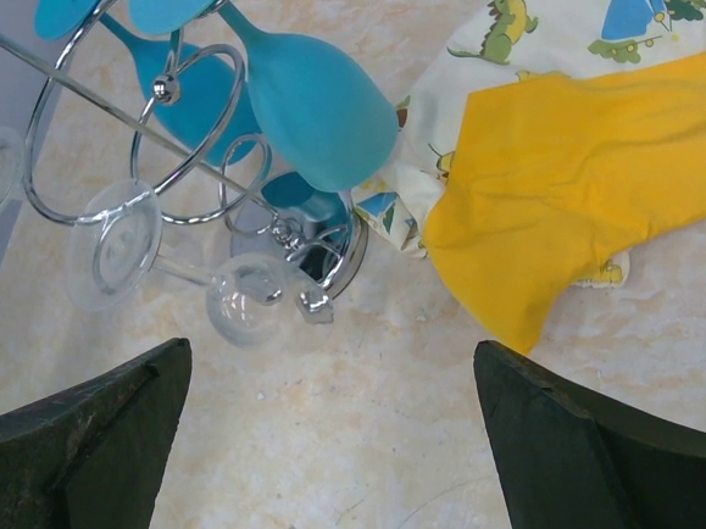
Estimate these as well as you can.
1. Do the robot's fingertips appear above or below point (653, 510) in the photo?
above
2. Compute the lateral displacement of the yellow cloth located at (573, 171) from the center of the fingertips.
right 6.7 inches
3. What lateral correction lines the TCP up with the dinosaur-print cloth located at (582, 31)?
right 7.2 inches
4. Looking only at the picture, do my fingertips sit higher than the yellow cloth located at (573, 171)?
no
